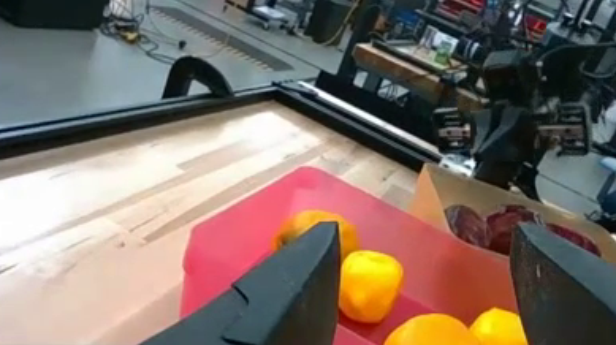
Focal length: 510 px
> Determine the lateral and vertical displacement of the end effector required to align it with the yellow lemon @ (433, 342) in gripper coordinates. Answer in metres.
right: 0.020 and down: 0.164
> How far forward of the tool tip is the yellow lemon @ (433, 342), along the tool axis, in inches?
6.6
